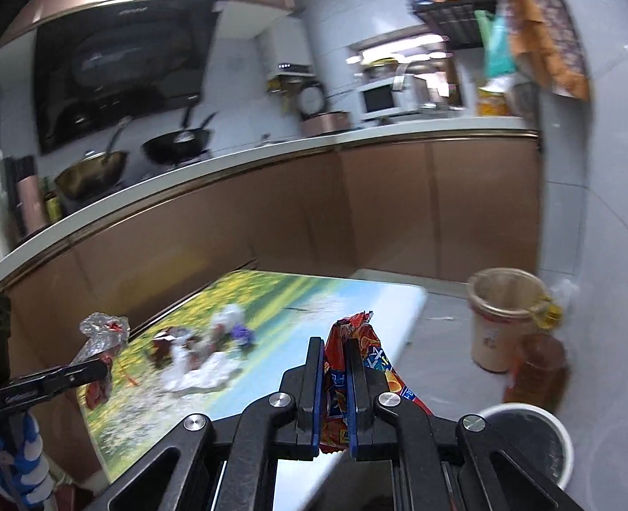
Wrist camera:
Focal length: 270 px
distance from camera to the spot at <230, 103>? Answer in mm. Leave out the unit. 1406
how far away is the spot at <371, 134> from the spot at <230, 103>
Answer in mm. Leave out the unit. 886
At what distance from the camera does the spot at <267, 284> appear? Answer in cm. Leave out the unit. 68.1
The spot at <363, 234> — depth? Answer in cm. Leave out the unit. 138.9
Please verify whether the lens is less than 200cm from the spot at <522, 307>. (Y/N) Y.
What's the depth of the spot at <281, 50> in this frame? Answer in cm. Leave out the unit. 141.2
